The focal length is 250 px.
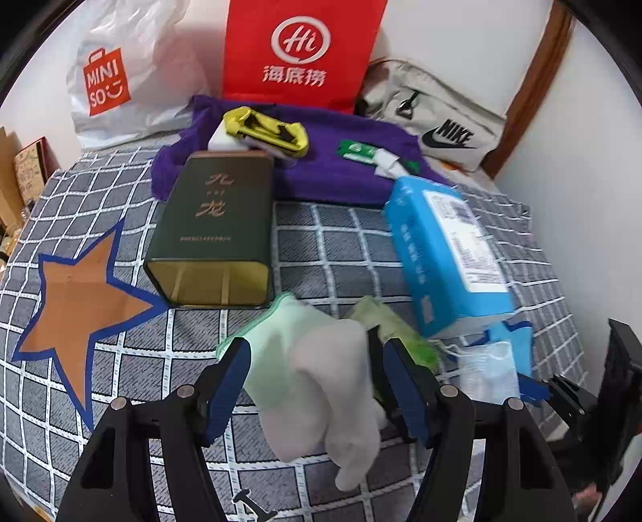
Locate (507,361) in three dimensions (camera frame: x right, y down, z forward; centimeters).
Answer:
(19.5, 8.4, 18.5)

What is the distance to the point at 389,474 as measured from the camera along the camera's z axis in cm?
13.2

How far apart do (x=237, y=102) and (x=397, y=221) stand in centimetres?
31.1

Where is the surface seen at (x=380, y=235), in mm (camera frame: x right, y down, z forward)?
(67, -45, 251)

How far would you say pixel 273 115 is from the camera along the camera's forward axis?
282mm

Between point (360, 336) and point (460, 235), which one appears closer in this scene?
point (360, 336)

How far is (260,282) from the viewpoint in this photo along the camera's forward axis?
5.93 inches

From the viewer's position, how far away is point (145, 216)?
0.648 ft

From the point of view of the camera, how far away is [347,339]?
0.398ft

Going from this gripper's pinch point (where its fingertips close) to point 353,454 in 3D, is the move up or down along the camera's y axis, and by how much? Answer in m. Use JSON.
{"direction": "down", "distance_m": 0.063}

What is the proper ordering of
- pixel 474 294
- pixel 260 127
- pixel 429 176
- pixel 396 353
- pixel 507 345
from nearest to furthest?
pixel 396 353 → pixel 474 294 → pixel 507 345 → pixel 260 127 → pixel 429 176

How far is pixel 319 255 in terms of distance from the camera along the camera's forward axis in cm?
22.1

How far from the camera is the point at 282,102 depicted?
0.324m

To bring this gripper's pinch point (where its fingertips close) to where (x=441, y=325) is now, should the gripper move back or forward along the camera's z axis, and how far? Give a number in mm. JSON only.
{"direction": "forward", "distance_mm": 39}

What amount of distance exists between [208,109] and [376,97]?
288mm

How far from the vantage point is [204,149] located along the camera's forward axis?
0.233 meters

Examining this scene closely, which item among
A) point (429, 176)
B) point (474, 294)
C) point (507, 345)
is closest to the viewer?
point (474, 294)

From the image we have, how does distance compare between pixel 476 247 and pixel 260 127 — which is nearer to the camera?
pixel 476 247

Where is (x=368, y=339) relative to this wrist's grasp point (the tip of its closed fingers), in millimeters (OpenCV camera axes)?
(36, 7, 34)

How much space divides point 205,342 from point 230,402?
8.9cm

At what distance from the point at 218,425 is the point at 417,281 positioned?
0.190 m

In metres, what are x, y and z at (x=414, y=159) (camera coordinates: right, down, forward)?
(0.150, -0.185, 0.327)

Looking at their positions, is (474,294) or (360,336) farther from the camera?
(474,294)

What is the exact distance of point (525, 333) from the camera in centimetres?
21.5

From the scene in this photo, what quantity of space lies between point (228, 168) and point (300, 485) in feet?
0.764

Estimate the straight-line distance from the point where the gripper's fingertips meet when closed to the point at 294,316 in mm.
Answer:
32

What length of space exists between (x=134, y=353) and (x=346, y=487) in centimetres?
17.1
